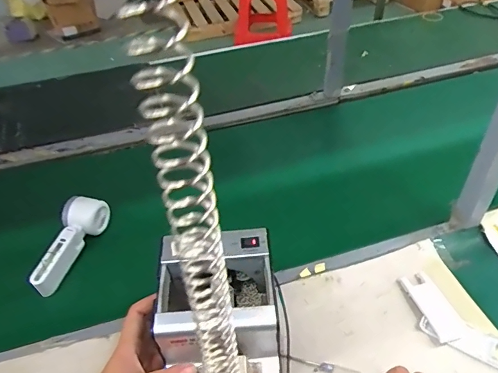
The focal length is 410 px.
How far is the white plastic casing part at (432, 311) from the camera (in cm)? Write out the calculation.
Endpoints: (415, 274), (458, 338)
Physical size: about 10.2 cm
Apparent size = sqrt((458 - 415)^2 + (338 - 274)^2) = 77 px
Distance = focal length * physical size / apparent size = 410 * 10.2 / 77 = 54.3 cm
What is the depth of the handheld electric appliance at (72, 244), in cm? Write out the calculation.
Endpoints: (102, 200), (32, 286)
Physical size: about 17.4 cm
Apparent size = sqrt((102 - 32)^2 + (286 - 200)^2) = 111 px
Distance = focal length * physical size / apparent size = 410 * 17.4 / 111 = 64.3 cm
